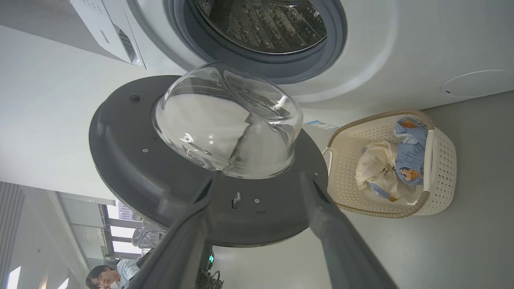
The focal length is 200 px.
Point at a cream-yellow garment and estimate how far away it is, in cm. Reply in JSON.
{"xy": [375, 171], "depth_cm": 44.8}
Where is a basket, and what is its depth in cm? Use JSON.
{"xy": [370, 129], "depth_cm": 49.3}
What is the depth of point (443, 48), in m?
0.254
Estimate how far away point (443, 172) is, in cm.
33.7
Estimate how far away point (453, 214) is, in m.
0.371
